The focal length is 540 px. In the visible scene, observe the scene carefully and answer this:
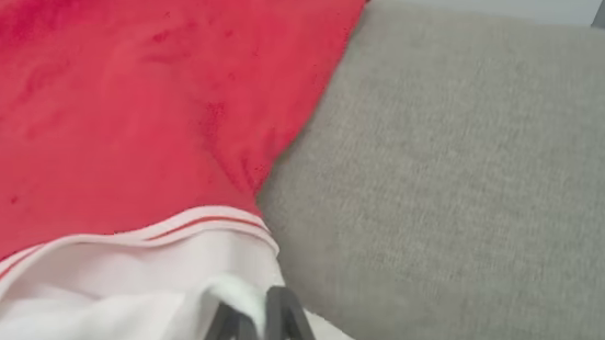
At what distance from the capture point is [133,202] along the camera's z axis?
0.229 metres

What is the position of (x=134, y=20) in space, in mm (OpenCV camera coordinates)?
(-102, -90, 327)

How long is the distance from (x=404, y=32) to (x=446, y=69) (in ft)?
0.134

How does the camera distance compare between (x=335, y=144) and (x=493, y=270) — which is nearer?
(x=493, y=270)

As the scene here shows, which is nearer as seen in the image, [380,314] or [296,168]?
[380,314]

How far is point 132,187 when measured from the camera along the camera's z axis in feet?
0.774

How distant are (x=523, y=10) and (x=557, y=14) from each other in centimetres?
3.1

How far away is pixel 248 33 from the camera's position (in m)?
0.321

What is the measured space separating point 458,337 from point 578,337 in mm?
47

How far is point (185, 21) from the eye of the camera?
1.056ft

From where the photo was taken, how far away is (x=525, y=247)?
246 mm

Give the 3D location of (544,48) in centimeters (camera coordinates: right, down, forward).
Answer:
(14.1, -7.1, 33.8)

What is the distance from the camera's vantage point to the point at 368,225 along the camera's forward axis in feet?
0.824

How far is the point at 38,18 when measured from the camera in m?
0.321

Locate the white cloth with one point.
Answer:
(101, 330)

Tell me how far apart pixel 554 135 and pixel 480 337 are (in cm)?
12.2

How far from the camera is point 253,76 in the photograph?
0.297 meters

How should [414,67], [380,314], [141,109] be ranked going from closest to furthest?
1. [380,314]
2. [141,109]
3. [414,67]
